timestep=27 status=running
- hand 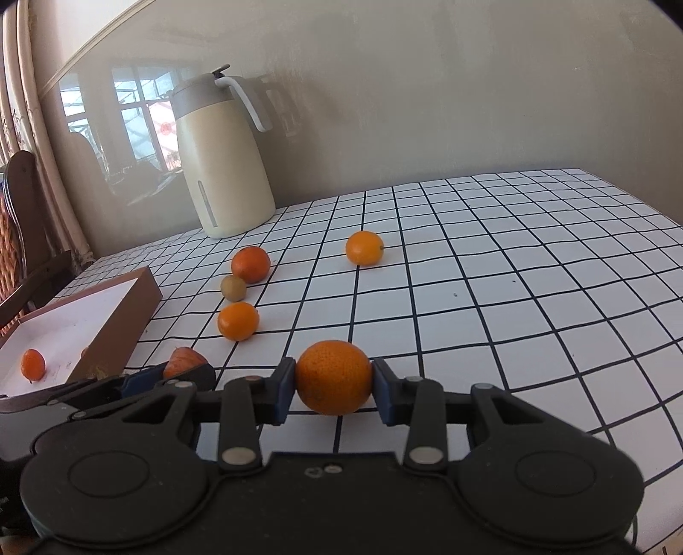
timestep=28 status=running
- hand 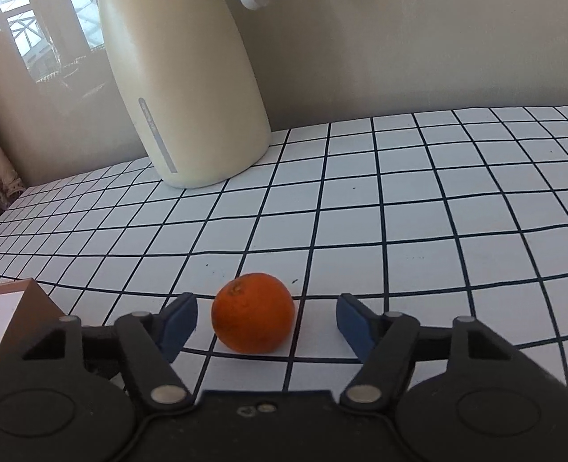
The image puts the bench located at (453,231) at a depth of 19.3cm.
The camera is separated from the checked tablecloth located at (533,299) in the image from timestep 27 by 20.4cm.
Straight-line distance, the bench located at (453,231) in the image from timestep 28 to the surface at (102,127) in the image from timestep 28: 50.1cm.
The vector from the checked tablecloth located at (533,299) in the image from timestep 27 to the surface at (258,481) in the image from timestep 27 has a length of 22.5cm.
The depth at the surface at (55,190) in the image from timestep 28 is 46.2cm.
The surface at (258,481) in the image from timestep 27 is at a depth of 5.0cm.
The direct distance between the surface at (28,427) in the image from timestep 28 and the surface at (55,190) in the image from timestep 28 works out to 55.4cm.
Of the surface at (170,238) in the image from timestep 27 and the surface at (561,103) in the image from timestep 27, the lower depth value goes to the surface at (561,103) in the image from timestep 27.
